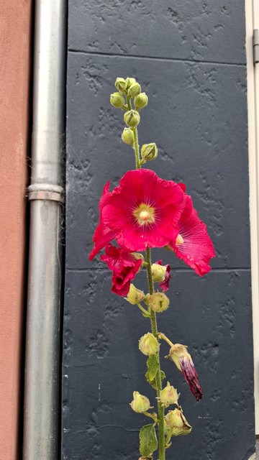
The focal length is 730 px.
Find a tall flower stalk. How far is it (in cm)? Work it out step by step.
Pixel: (135, 236)
Edges: (129, 77), (164, 457)
Size in the image = sqrt((164 - 129)^2 + (457 - 77)^2) = 382 px
Physical size ≈ 56.8 cm
Distance = focal length * physical size / size in the image = 730 * 56.8 / 382 = 108.5 cm
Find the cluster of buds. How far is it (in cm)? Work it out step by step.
Pixel: (132, 113)
Edges: (121, 77), (146, 161)
Size in the image = sqrt((146 - 121)^2 + (161 - 77)^2) = 88 px
Physical size ≈ 13.9 cm
Distance = focal length * physical size / size in the image = 730 * 13.9 / 88 = 115.3 cm
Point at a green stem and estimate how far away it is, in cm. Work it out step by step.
Pixel: (152, 324)
Edges: (126, 97), (164, 459)
Size in the image = sqrt((164 - 126)^2 + (459 - 97)^2) = 364 px
Physical size ≈ 54.6 cm
Distance = focal length * physical size / size in the image = 730 * 54.6 / 364 = 109.5 cm
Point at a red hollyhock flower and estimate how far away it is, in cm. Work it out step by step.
Pixel: (140, 212)
Edges: (93, 240), (181, 187)
Size in the image = sqrt((181 - 93)^2 + (240 - 187)^2) = 103 px
Physical size ≈ 15.0 cm
Distance = focal length * physical size / size in the image = 730 * 15.0 / 103 = 106.3 cm
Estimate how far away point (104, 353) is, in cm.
157.7
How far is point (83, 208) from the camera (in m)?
1.610
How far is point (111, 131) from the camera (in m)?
1.644
